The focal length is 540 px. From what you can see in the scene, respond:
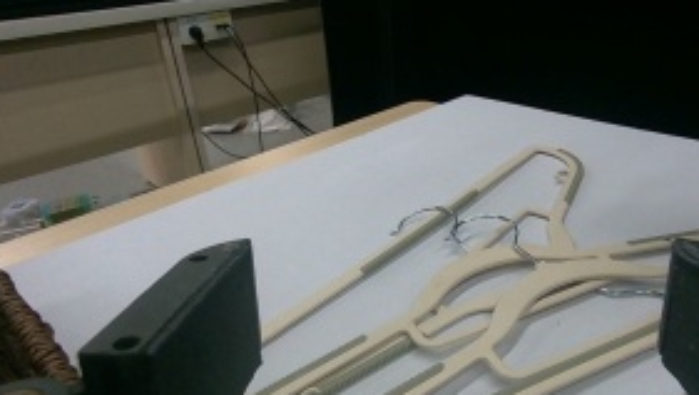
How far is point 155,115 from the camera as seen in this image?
1728mm

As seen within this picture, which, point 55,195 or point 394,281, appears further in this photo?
point 55,195

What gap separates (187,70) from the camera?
5.685 feet

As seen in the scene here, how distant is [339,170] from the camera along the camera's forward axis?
0.556 meters

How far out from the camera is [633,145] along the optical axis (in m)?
0.537

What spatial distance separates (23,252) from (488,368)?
0.428 m

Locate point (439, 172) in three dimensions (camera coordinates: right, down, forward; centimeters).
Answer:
(8.9, -2.4, 52.7)

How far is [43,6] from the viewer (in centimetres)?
147.0

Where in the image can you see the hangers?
[538,269]

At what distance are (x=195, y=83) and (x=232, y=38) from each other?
18.1 cm

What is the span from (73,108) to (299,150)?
1.170 meters

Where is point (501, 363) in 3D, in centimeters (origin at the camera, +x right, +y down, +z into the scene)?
(8.4, 9.2, 28.6)

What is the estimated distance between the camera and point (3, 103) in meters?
1.503

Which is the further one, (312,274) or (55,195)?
(55,195)

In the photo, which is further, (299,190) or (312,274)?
(299,190)

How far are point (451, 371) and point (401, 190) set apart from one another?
23.5cm

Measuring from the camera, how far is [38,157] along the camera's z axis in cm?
158.6

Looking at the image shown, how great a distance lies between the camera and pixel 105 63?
5.258ft
